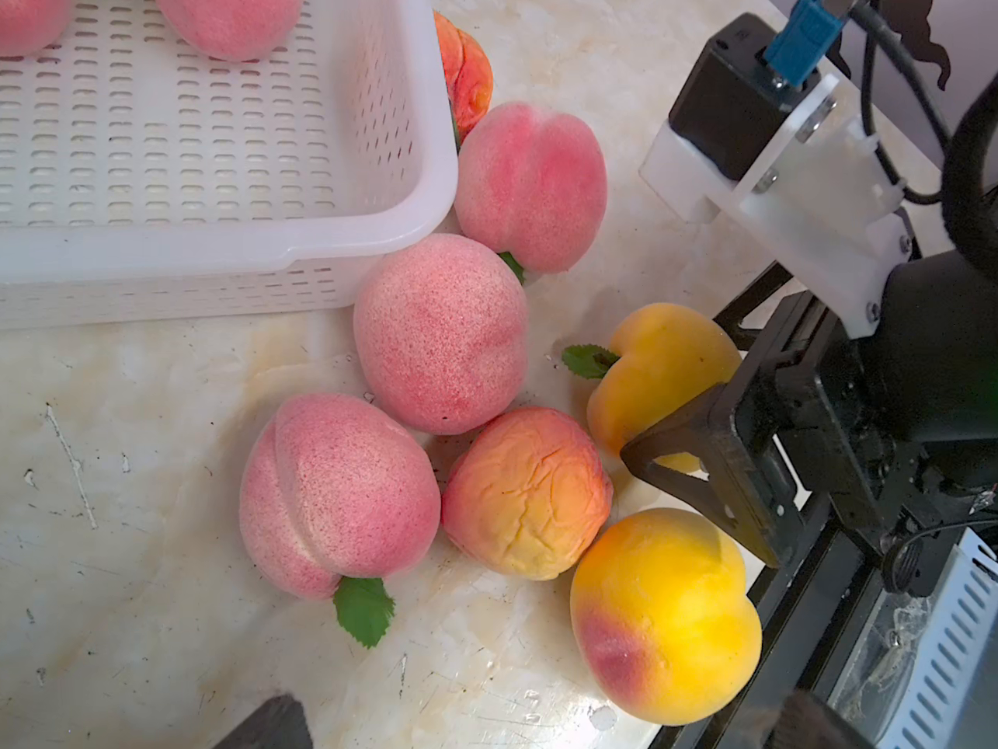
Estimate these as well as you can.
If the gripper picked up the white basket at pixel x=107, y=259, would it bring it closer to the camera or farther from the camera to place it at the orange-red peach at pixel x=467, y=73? Farther
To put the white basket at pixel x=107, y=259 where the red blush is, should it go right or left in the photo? Right
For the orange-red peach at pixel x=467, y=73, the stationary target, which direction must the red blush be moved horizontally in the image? Left
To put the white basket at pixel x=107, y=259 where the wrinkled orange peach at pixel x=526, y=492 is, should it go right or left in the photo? Right
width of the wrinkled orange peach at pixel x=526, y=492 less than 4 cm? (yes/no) No
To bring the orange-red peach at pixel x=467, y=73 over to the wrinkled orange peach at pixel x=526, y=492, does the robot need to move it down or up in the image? Down
